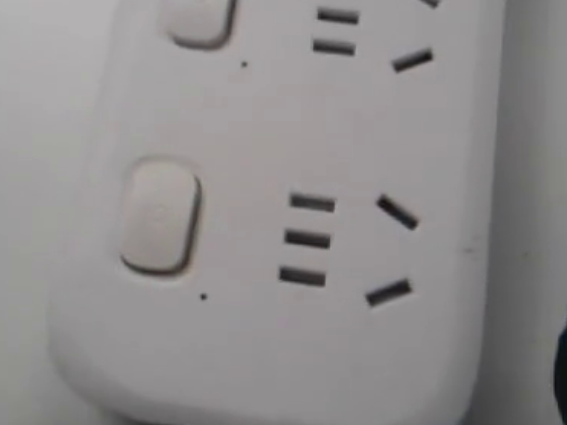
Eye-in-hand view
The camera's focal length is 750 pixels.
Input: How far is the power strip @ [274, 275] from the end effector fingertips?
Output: Approximately 0.6 in
